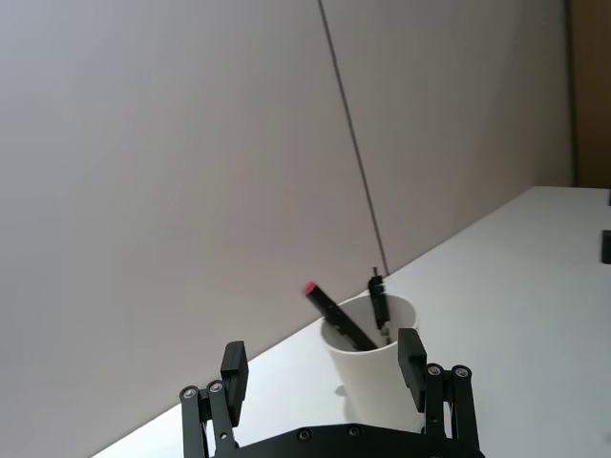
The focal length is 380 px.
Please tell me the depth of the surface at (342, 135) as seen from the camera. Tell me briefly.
54.9 cm.
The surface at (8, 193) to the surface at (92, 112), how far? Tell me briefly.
Roughly 11.1 cm.
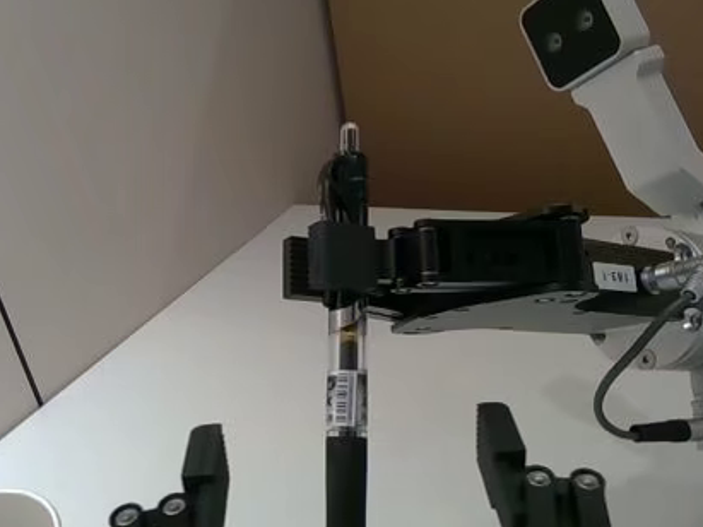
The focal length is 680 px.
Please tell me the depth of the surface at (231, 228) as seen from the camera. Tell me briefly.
78.1 cm.
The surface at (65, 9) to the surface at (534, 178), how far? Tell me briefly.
Roughly 58.3 cm.
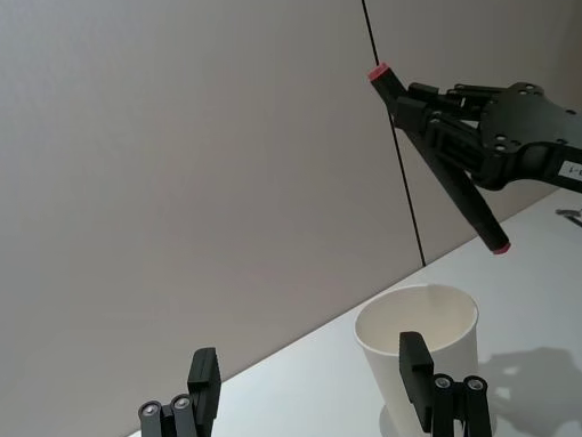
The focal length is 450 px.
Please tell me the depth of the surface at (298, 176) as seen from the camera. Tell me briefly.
51.8 cm.
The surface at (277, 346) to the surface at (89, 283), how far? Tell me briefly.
Roughly 22.6 cm.
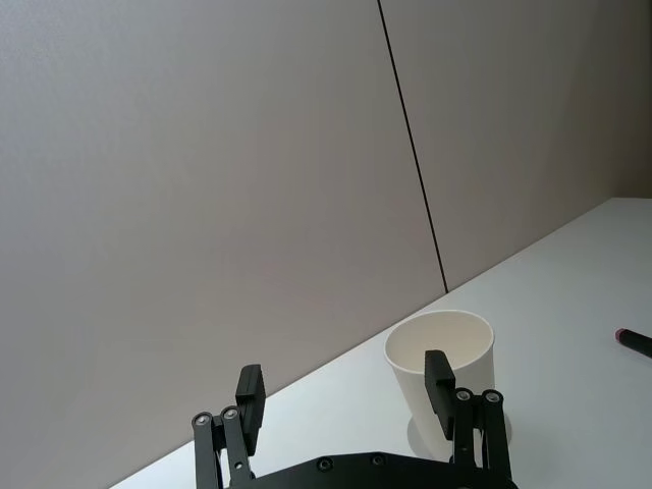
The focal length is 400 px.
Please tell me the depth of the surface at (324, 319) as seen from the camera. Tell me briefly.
53.2 cm.
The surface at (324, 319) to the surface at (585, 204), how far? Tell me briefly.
Roughly 56.5 cm.
